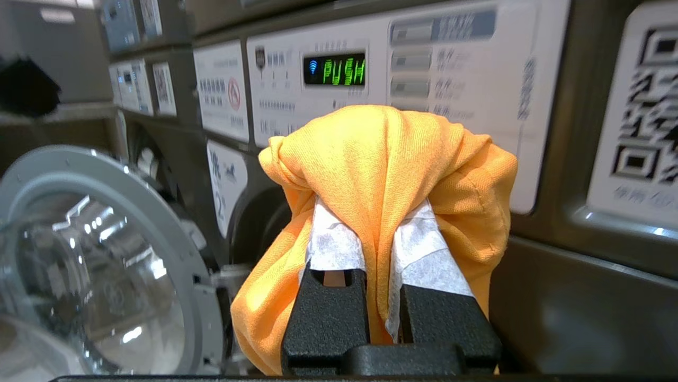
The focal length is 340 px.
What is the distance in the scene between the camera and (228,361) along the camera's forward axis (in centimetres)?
59.8

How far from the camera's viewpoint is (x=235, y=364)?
60.8 cm

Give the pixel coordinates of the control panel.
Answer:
[333, 71]

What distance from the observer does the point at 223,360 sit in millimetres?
594
